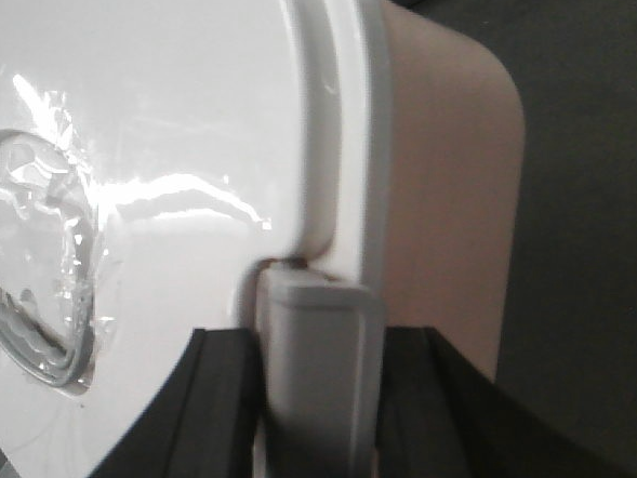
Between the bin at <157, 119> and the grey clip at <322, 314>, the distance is 7.9 cm.
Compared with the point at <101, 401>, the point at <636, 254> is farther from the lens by 23.0 cm.
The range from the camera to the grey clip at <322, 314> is 8.8 cm.
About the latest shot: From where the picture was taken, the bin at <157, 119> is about 13.8 cm away.
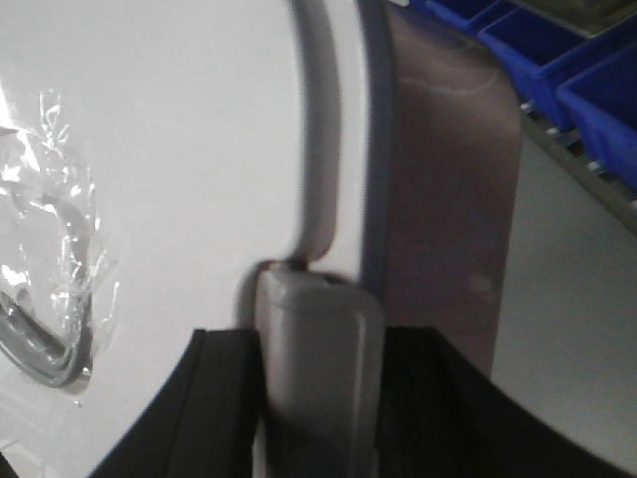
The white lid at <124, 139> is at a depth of 13.2 cm.
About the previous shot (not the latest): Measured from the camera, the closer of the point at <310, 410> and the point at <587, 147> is the point at <310, 410>.
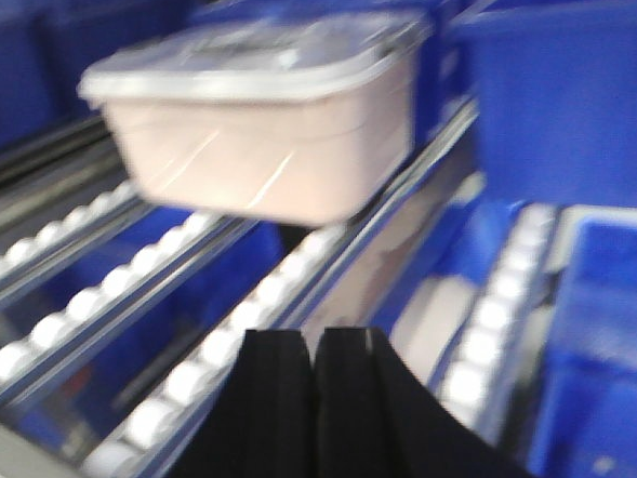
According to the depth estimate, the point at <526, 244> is 45.8 cm from the camera.
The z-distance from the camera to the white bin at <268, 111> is 44.4 cm.
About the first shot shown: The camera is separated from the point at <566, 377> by 40.8 cm.
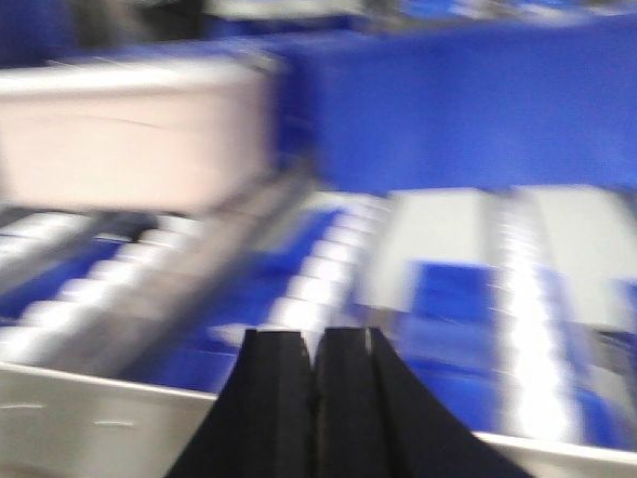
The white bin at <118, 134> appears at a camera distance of 53.0 cm.
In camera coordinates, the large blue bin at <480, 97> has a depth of 53.6 cm.
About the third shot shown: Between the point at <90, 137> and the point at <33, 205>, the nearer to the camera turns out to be the point at <33, 205>.
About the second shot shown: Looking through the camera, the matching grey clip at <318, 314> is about 8.6 cm away.
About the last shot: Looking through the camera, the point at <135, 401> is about 27.1 cm away.
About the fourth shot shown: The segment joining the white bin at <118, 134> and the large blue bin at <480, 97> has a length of 36.4 cm.
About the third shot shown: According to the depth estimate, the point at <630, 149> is 42.9 cm from the camera.
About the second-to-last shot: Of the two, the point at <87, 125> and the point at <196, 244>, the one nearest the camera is the point at <196, 244>.
